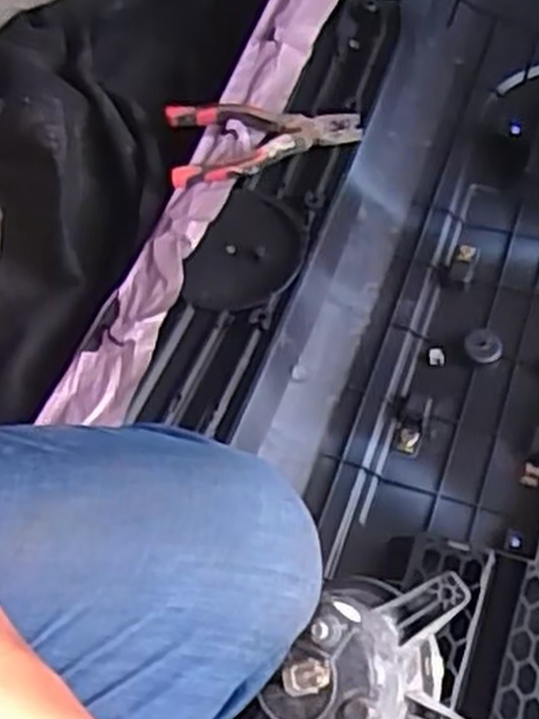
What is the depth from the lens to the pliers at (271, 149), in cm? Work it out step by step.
Edges: (181, 128), (353, 113)
Actual span across the view ≈ 17.4 cm
Span in the image = √((353 − 181)² + (128 − 113)²) = 173 px
Focal length ≈ 890 px
Depth = focal length × actual span ÷ span in the image = 890 × 17.4 ÷ 173 = 89.5 cm
